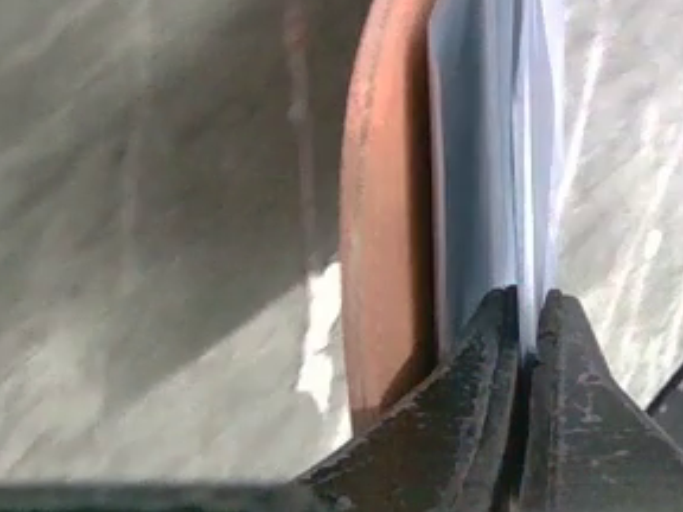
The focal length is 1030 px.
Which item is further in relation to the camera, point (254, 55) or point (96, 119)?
point (254, 55)

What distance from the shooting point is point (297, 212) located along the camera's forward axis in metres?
0.205

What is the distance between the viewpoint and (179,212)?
182 mm

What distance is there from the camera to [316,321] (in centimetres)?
21.8

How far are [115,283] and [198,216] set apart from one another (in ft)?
0.060

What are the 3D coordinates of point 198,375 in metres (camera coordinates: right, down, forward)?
(-0.024, 0.021, 0.196)

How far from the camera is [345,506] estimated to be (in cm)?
7.7

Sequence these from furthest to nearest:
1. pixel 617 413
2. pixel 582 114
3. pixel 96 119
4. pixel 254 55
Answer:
pixel 582 114
pixel 254 55
pixel 96 119
pixel 617 413

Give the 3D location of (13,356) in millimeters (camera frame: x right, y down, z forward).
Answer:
(-46, 14, 165)

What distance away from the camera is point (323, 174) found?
0.209 m

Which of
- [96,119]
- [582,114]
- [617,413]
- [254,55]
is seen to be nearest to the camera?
[617,413]

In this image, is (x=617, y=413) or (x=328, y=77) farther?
(x=328, y=77)

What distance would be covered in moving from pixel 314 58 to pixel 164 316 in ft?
0.178

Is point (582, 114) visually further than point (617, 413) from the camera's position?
Yes

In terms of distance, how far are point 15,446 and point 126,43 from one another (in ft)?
0.206

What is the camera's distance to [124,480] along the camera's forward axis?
18.9cm

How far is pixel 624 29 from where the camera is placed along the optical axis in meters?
0.297

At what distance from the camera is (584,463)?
83mm

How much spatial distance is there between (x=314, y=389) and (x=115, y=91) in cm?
8.3

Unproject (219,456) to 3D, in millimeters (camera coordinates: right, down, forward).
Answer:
(-22, 38, 206)

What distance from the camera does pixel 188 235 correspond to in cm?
18.5
